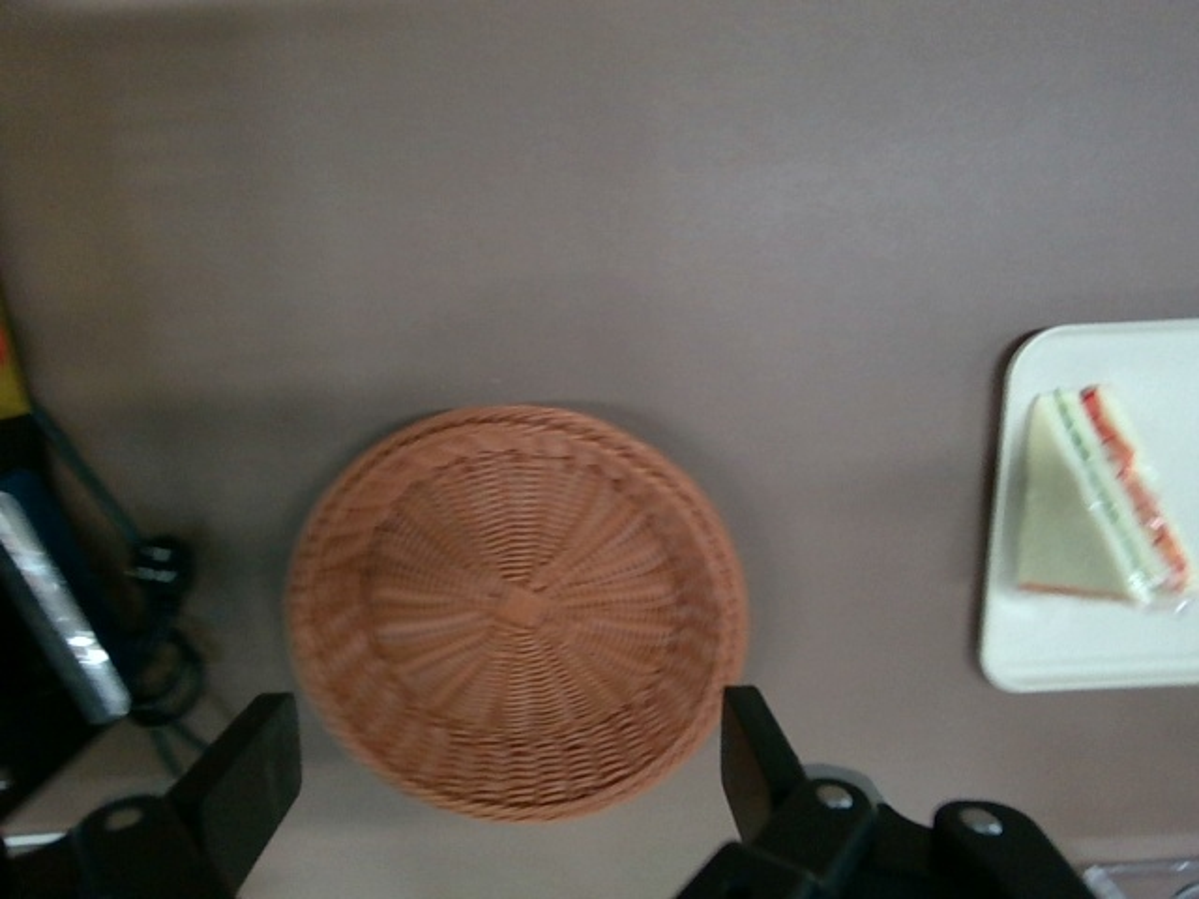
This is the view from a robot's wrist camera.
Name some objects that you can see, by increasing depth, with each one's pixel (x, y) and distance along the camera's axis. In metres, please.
- sandwich: [1095, 523], 0.433 m
- round wicker basket: [521, 613], 0.502 m
- white tray: [1029, 641], 0.527 m

